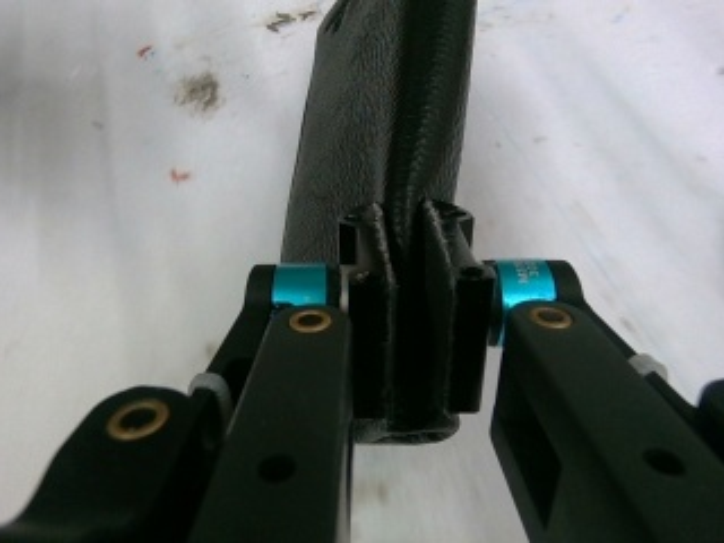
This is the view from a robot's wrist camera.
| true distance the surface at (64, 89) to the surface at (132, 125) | 5.5 centimetres |
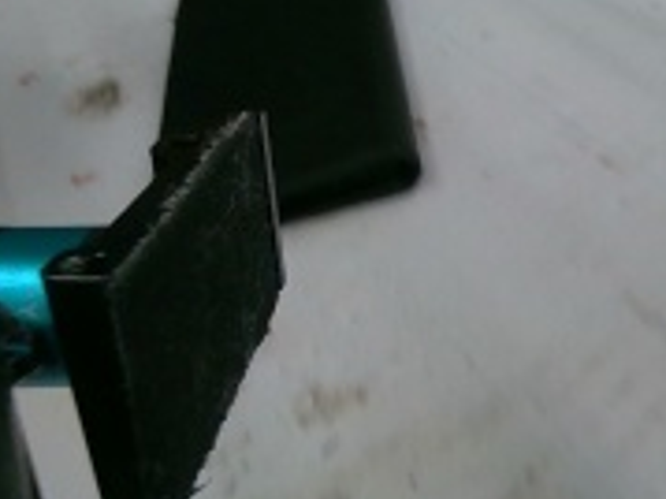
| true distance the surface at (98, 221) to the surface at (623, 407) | 20.7 centimetres |
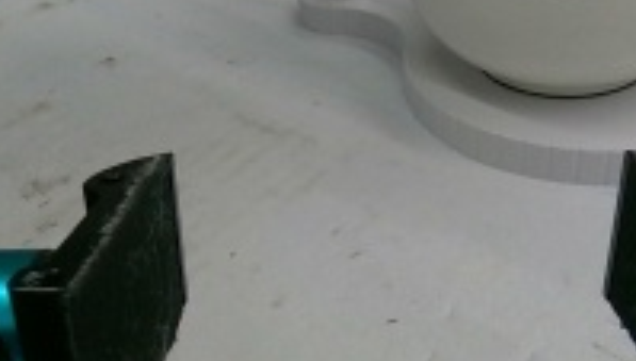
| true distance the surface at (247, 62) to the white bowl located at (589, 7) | 19.0 centimetres |
